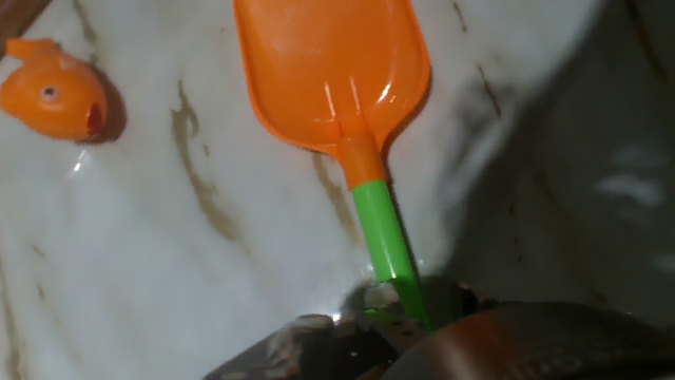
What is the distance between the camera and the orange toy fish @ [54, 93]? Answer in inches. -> 10.5 in
